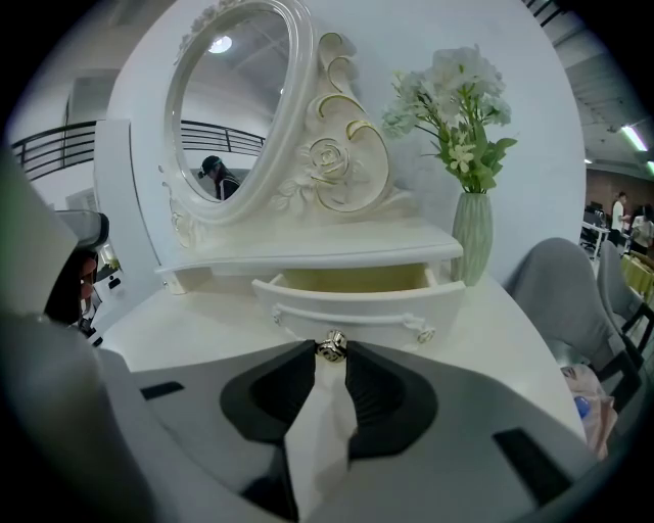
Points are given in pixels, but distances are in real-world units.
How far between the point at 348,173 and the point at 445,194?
0.448ft

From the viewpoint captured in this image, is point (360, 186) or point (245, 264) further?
point (360, 186)

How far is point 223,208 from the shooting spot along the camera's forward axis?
290 mm

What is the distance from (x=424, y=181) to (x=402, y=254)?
5.85 inches

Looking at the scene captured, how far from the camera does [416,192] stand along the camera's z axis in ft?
0.61

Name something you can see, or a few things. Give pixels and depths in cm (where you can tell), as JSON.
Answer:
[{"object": "mirror", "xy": [230, 111]}, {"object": "drawer", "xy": [361, 301]}, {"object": "small metal knob", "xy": [330, 347], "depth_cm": 10.2}]

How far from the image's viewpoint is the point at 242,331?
0.653 feet

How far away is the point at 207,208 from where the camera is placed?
0.31m

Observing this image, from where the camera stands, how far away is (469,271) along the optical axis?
0.539 ft

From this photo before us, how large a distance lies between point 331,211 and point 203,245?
406 millimetres

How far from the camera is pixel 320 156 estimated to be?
18.9 centimetres

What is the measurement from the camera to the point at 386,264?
0.11m

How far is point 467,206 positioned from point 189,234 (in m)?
0.65

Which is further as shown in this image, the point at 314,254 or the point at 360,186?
the point at 360,186

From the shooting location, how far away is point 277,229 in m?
0.28

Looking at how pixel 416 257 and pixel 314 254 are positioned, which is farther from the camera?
pixel 314 254

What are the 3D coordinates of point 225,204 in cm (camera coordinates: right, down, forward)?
(-22.2, -12.7, 28.5)

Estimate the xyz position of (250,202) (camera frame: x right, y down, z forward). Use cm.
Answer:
(-14.7, -11.5, 26.3)
